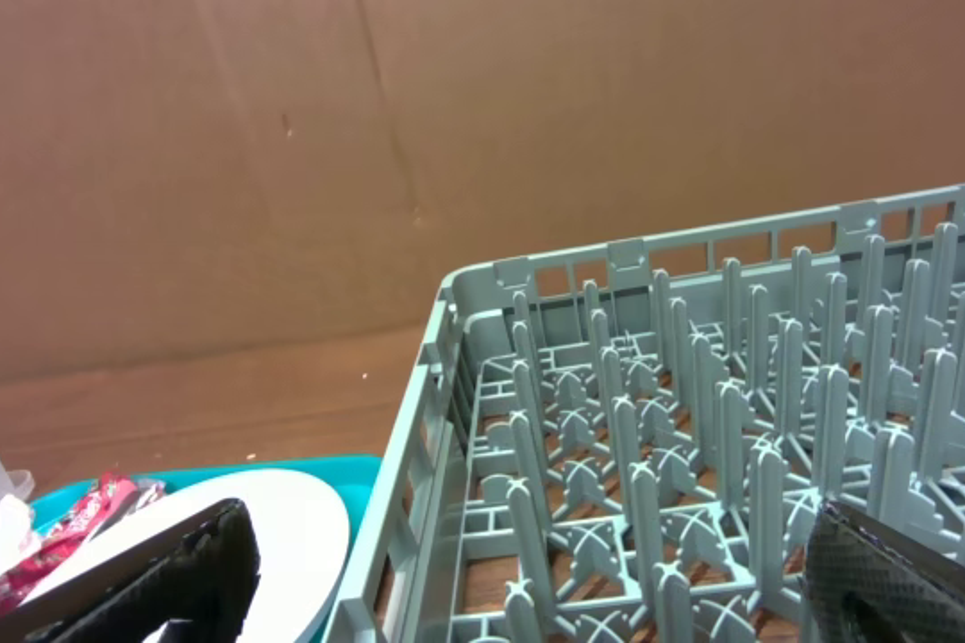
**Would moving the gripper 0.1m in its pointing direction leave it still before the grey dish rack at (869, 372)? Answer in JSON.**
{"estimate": true}

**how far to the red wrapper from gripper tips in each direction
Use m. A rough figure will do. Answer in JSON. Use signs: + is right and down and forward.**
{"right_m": -0.30, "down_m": 0.21, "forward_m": 0.16}

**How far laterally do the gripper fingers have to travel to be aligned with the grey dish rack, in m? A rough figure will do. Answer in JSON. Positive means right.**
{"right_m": 0.20}

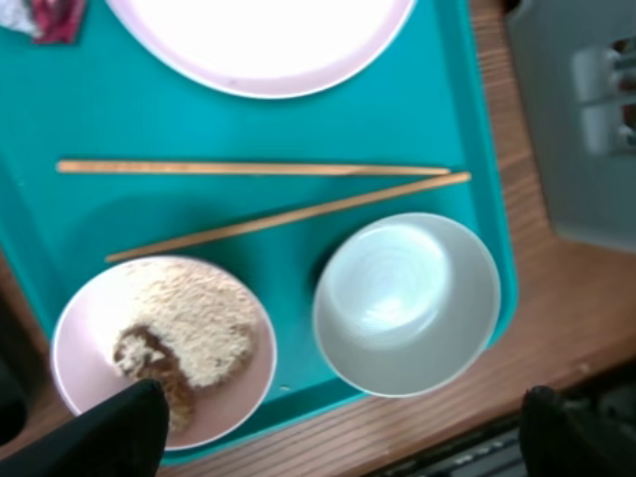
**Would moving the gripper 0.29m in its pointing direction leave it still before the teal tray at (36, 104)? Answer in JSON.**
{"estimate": false}

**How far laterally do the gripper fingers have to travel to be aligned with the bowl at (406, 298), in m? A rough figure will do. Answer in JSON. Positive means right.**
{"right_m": 0.04}

